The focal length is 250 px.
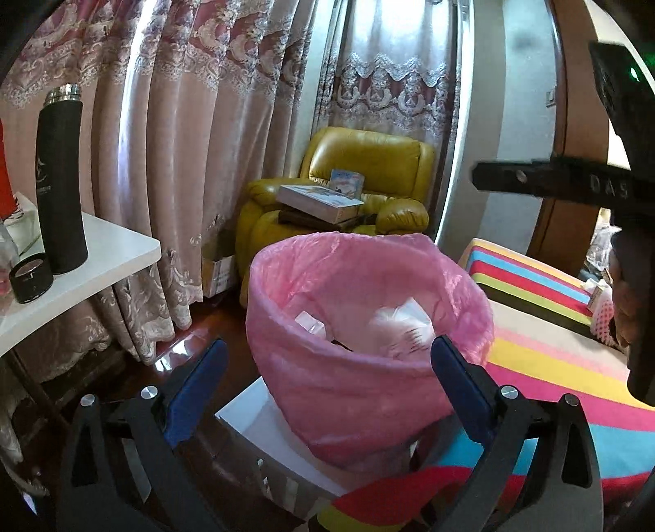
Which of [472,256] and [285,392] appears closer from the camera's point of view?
[285,392]

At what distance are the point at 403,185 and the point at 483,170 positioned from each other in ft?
4.678

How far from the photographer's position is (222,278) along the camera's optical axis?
3.853 ft

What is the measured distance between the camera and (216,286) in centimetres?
114.4

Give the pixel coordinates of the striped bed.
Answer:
(552,352)

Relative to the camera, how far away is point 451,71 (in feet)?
3.970

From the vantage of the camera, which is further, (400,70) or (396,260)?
(400,70)

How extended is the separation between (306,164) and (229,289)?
3.186ft

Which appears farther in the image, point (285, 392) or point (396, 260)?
point (396, 260)

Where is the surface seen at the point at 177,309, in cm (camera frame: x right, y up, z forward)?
(-62.7, -16.5, 90.1)

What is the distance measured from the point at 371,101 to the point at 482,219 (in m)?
1.167

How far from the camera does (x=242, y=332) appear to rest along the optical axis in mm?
1069

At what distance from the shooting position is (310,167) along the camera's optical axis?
1595 millimetres

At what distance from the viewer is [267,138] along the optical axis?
1305mm

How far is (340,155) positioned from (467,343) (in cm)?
155.5

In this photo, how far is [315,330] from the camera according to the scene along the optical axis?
27.0cm

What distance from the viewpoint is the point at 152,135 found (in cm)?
58.4

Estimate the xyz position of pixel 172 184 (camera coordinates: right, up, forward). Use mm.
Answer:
(-568, 308, 746)
